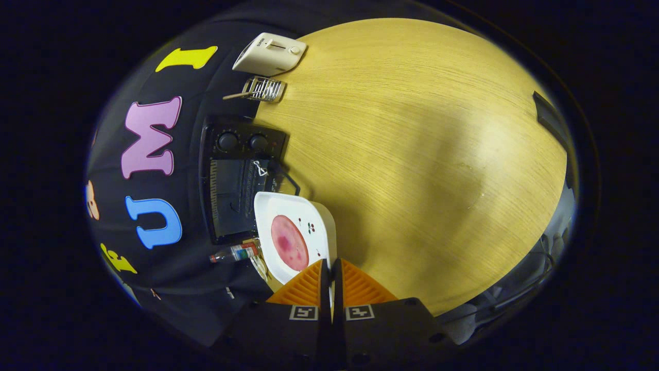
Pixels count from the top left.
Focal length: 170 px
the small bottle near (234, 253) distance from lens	44.8 centimeters.
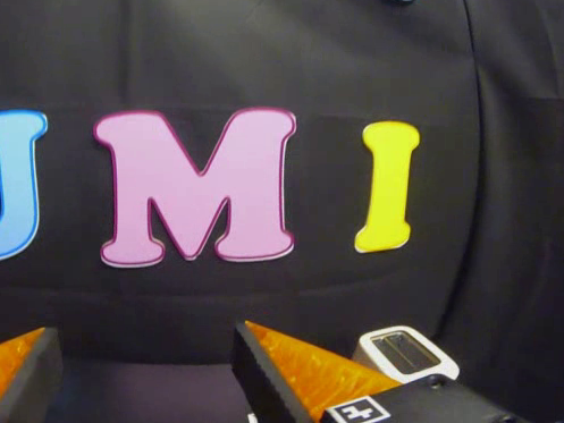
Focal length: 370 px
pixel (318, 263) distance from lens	70.4 centimeters.
